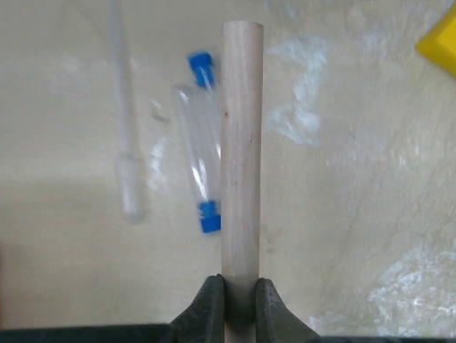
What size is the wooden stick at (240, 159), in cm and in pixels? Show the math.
True span: about 9.8 cm
Edges: (237, 326), (243, 21)
Span in the image = sqrt((243 - 237)^2 + (326 - 21)^2) = 305 px
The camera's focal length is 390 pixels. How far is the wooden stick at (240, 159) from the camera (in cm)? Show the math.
Distance from the camera = focal length * true span / span in the image = 390 * 9.8 / 305 = 12.5 cm
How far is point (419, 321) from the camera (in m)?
0.212
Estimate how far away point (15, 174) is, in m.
0.242
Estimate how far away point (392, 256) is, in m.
0.212
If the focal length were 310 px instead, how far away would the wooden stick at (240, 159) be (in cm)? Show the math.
Distance from the camera = focal length * true span / span in the image = 310 * 9.8 / 305 = 10.0 cm
